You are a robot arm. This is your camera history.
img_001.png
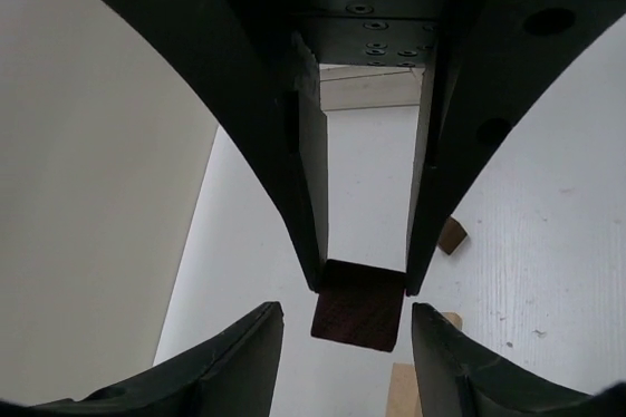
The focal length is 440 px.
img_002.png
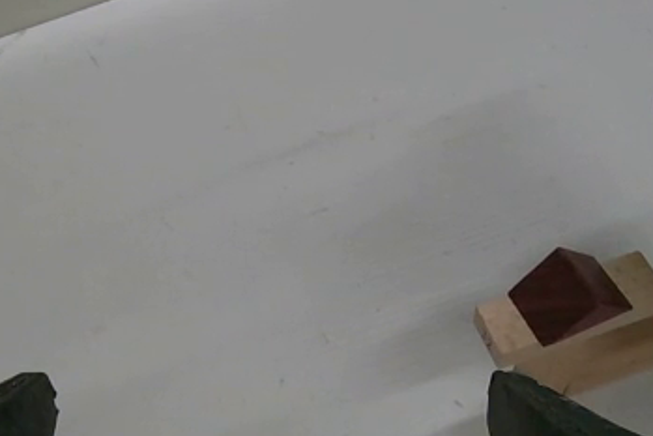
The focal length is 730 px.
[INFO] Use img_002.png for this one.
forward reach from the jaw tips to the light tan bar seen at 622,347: 132 millimeters
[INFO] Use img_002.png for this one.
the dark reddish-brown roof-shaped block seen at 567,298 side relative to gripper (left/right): Right
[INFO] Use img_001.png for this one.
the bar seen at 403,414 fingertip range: 202 millimeters
